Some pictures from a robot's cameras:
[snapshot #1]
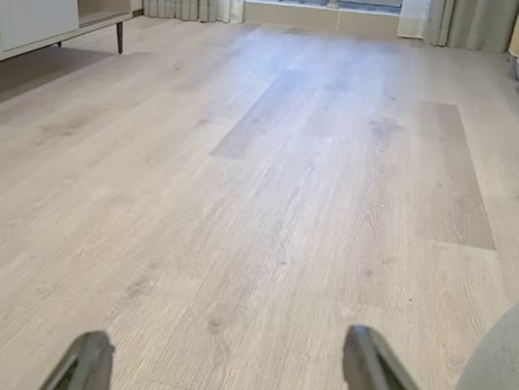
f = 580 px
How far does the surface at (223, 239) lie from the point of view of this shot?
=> 1.19 m
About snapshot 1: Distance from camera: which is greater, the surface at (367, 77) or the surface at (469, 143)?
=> the surface at (367, 77)
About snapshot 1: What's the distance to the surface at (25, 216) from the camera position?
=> 1.21 m
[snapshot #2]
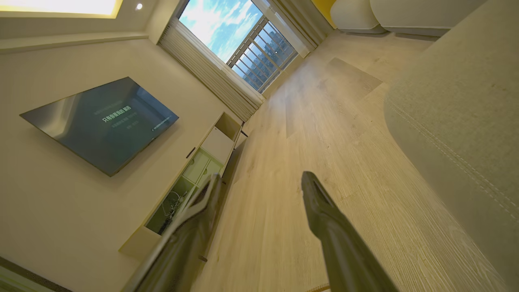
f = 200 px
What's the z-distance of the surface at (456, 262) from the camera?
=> 0.42 m
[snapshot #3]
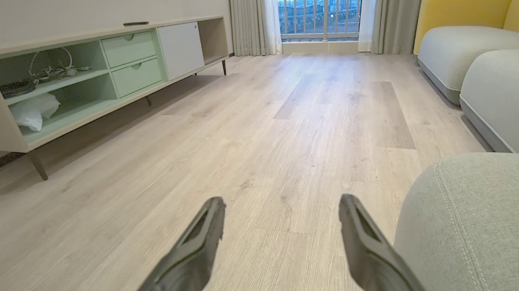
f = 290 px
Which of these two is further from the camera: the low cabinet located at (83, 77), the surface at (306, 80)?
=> the surface at (306, 80)
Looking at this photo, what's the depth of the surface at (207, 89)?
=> 2.41 m
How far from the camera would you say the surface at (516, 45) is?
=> 1.38 m
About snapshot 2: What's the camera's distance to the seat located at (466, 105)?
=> 0.24 m
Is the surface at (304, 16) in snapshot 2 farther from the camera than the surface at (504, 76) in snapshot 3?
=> yep
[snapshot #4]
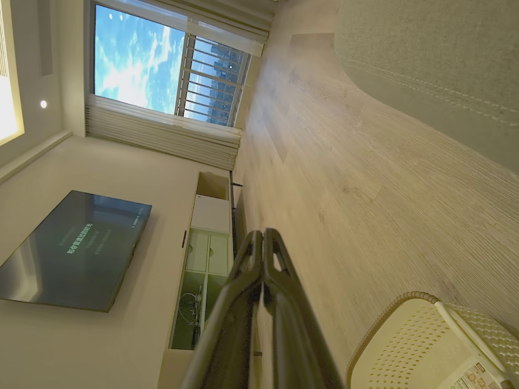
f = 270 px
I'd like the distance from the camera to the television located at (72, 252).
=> 1.94 m
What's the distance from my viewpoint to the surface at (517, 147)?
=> 0.20 m
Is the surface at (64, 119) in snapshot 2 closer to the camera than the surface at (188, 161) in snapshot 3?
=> nope
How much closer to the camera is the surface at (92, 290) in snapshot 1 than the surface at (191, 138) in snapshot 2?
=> 1.65 m
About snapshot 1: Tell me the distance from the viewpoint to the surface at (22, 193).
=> 1.32 m
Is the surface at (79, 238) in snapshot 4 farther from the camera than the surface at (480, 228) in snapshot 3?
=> yep
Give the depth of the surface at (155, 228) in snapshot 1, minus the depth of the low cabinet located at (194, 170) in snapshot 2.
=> -0.60 m
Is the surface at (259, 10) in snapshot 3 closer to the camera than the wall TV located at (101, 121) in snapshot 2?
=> nope
